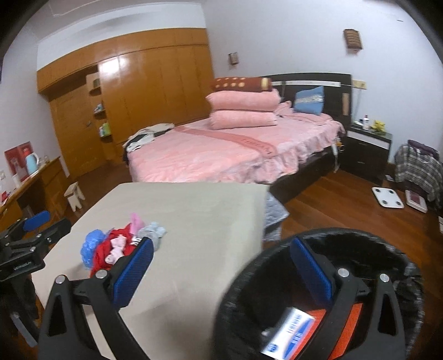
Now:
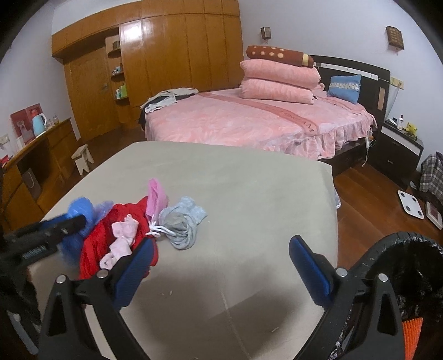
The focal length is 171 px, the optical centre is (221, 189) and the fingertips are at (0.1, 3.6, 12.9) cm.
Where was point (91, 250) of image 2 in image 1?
[100, 254]
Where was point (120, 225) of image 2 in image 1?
[115, 240]
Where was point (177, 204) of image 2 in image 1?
[147, 226]
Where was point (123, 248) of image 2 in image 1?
[119, 252]
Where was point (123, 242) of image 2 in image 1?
[118, 249]
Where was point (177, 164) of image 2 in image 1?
[150, 200]
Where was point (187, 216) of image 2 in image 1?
[152, 232]
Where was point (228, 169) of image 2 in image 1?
[183, 201]
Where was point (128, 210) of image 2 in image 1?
[119, 232]
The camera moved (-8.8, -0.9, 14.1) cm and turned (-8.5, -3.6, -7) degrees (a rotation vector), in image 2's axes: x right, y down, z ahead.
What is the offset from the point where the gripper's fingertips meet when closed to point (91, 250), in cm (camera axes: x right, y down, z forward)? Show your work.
In image 1: (100, 254)
Lens distortion: too large to triangulate
Estimated depth ≈ 13.6 cm
Right of the camera ≈ -14.1 cm
Down from the camera ≈ 6.7 cm
From the fingertips = (right, down, depth) − fingertips = (-14.1, 6.7, 13.6) − (0.1, 3.6, 12.9) = (-14.2, 3.1, 0.7) cm
Between the fingers? no
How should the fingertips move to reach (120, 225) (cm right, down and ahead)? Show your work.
In image 1: (115, 240)
Lens distortion: too large to triangulate
Estimated depth ≈ 18.0 cm
Right of the camera ≈ -12.6 cm
Down from the camera ≈ 4.5 cm
From the fingertips = (right, down, depth) − fingertips = (-12.6, 4.5, 18.0) − (0.1, 3.6, 12.9) = (-12.7, 0.9, 5.1) cm
Between the fingers? no
